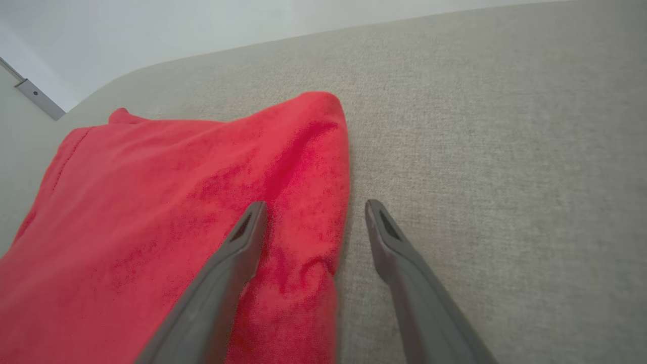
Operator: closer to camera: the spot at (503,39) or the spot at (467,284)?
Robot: Of the spot at (467,284) and the spot at (503,39), the one nearer the lens is the spot at (467,284).
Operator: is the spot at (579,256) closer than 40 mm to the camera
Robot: no
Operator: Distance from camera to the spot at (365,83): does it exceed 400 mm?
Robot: no
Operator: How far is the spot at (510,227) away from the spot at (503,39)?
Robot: The straight-line distance between the spot at (510,227) and the spot at (503,39) is 166 mm.
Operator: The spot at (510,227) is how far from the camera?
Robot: The z-distance from the camera to the spot at (510,227) is 98 mm.
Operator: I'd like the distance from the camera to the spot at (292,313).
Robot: From the look of it, the spot at (292,313) is 88 mm from the camera.
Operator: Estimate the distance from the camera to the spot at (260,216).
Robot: The camera depth at the spot at (260,216) is 100 mm.
